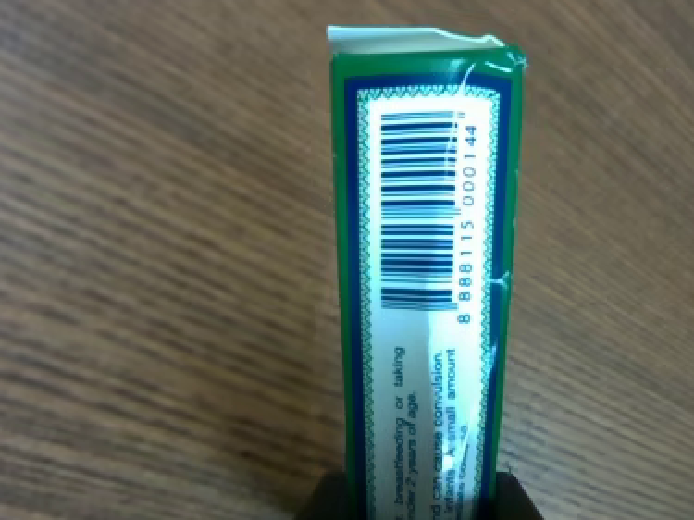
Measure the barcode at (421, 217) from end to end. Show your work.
Actual size ≈ 2.2 cm
Endpoints: (421, 111), (421, 309)
Size in pixels = 309 − 111 = 198 px
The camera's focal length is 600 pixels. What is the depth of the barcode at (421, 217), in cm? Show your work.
Distance = focal length × actual size / size in pixels = 600 × 2.2 / 198 = 6.7 cm
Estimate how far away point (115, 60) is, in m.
0.106
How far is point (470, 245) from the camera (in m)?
0.070
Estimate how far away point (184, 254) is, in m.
0.111
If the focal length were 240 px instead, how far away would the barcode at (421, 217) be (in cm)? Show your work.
Distance = focal length × actual size / size in pixels = 240 × 2.2 / 198 = 2.7 cm
